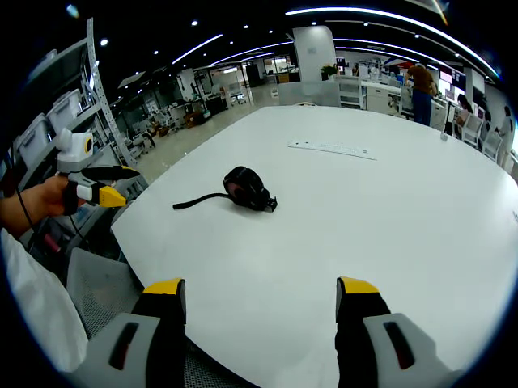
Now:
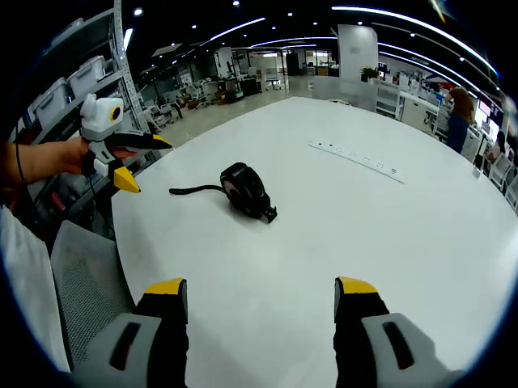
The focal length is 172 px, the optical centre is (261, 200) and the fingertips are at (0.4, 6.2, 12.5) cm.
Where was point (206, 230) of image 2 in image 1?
[219, 230]
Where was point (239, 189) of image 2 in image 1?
[243, 187]
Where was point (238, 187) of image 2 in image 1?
[242, 185]
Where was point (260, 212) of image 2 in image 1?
[264, 204]
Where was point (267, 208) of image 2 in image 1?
[268, 199]
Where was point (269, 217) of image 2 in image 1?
[272, 206]
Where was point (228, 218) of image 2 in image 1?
[236, 216]
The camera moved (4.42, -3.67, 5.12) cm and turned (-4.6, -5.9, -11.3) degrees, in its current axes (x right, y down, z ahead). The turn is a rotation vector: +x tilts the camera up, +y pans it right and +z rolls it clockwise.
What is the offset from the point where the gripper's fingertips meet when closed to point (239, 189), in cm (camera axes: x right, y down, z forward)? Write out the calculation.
Same point in image 1: (243, 187)
Lens distortion: small
Corrected for the turn = (243, 187) rotated by (4.6, 5.9, 11.3) degrees = (265, 172)
Shift in x = 265 - 239 = 26 px
Pixels from centre = 265 - 261 = 4 px
Depth = (focal length * move right - pixels from centre * move ahead) / shift = (172 * 4.42 - 4 * 5.12) / 26 = (760.24 - 20.48) / 26 = 739.76 / 26 = 28.5 cm
Right of the camera ≈ -3.8 cm
Down from the camera ≈ -1.8 cm
Offset = (right, down, depth) - fingertips = (-3.8, -1.8, 28.5) - (0.4, 6.2, 12.5) = (-4.2, -8.0, 16.0) cm
Between the fingers? no
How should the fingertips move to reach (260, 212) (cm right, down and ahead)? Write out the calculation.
Same point in image 1: (264, 204)
Lens distortion: small
Corrected for the turn = (264, 204) rotated by (4.6, 5.9, 11.3) degrees = (282, 193)
Shift in x = 282 - 260 = 22 px
Pixels from centre = 282 - 261 = 21 px
Depth = (focal length * move right - pixels from centre * move ahead) / shift = (172 * 4.42 - 21 * 5.12) / 22 = (760.24 - 107.52) / 22 = 652.72 / 22 = 29.7 cm
Right of the camera ≈ -0.3 cm
Down from the camera ≈ 2.2 cm
Offset = (right, down, depth) - fingertips = (-0.3, 2.2, 29.7) - (0.4, 6.2, 12.5) = (-0.7, -4.0, 17.2) cm
Between the fingers? no
